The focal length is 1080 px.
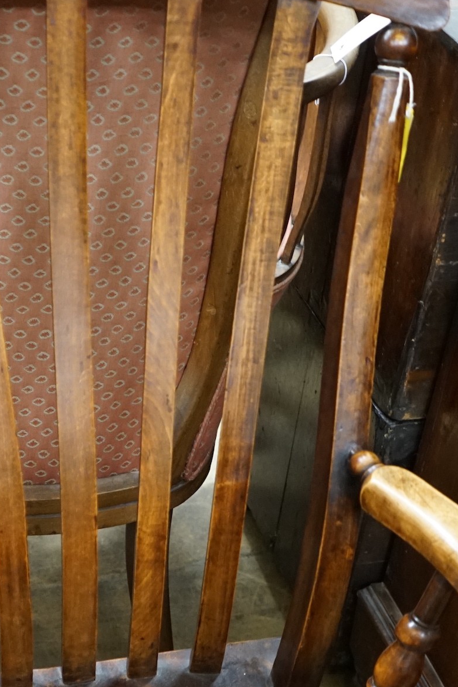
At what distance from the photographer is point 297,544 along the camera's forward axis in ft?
5.13

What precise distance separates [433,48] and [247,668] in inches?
24.7

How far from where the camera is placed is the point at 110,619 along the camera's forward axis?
5.14 ft

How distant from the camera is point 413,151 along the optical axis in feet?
3.84

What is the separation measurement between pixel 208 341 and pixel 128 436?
156 mm

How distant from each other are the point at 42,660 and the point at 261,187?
94 cm

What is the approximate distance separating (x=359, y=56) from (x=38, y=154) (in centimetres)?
47

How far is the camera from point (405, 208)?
3.93 ft

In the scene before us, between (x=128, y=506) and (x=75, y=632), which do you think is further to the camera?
(x=128, y=506)

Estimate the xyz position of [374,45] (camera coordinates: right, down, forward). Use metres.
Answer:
(0.11, -0.22, 0.86)

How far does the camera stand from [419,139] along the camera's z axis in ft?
3.80

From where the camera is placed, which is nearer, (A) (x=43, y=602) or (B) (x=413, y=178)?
(B) (x=413, y=178)

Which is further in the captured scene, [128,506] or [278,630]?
[278,630]

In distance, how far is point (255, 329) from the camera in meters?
0.83

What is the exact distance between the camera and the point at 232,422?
840 millimetres

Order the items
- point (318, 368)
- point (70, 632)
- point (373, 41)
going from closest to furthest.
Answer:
1. point (70, 632)
2. point (373, 41)
3. point (318, 368)

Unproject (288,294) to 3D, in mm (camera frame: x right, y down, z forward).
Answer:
(79, -63, 1512)

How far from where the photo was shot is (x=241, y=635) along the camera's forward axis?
1.57 meters

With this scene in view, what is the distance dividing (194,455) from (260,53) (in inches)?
17.8

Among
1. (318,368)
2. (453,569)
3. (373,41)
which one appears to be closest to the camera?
(453,569)

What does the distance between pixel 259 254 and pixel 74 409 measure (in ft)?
0.58

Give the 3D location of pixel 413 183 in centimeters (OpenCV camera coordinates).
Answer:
(19, -16, 118)

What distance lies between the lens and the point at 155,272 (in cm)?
79
